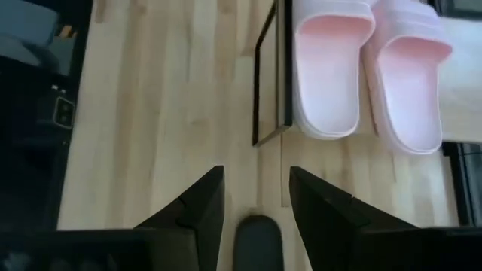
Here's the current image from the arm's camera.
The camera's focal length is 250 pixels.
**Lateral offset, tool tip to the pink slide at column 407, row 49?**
right: 0.200 m

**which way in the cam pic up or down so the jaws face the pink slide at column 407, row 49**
up

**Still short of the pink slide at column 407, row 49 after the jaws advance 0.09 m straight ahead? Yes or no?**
yes

